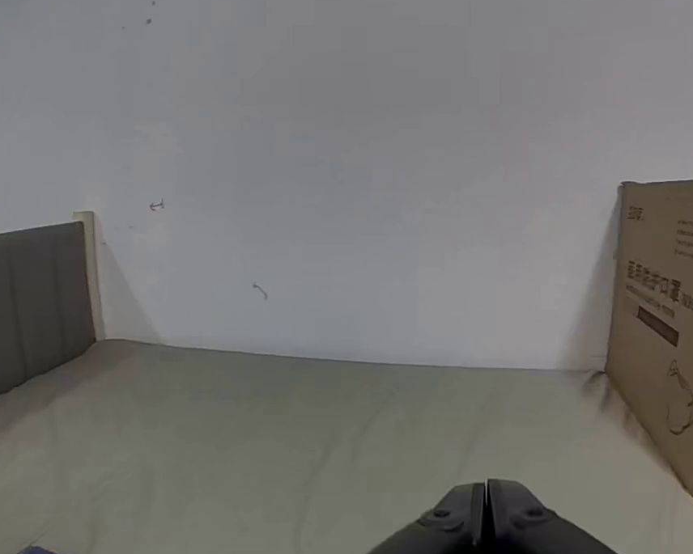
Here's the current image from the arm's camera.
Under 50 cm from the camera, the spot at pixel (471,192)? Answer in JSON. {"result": false}
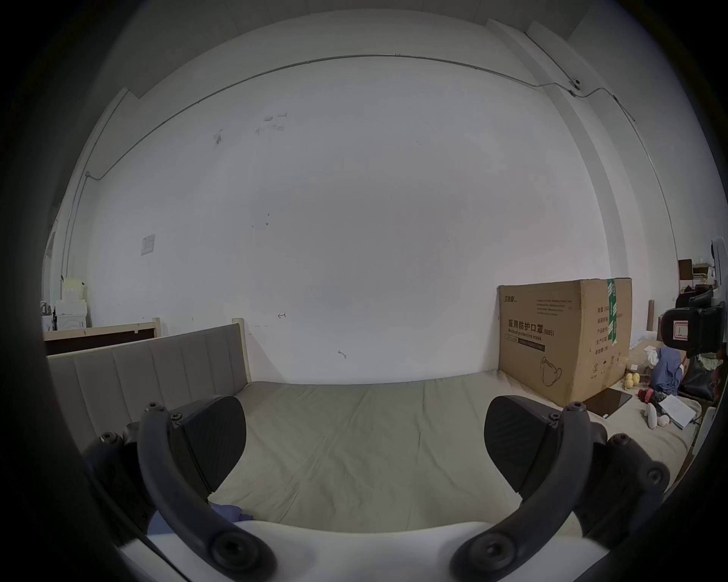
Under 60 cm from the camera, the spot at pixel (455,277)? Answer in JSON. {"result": false}
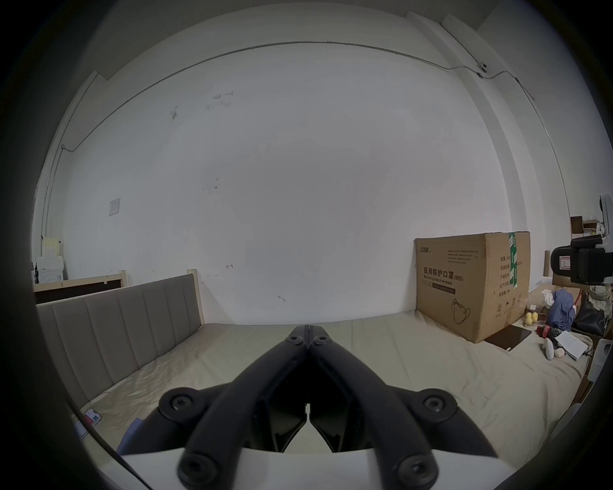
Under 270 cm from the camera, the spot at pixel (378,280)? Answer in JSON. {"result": true}
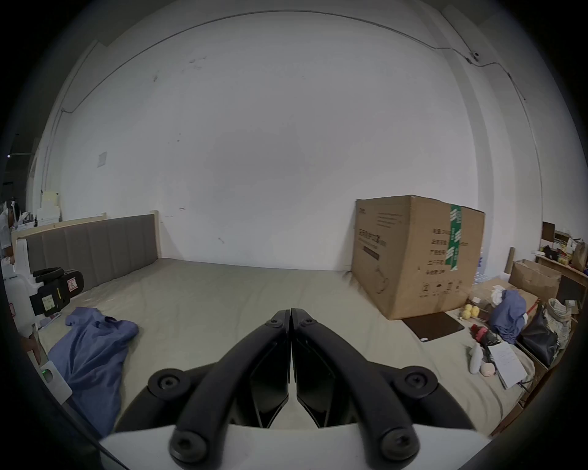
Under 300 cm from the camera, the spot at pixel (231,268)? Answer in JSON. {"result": true}
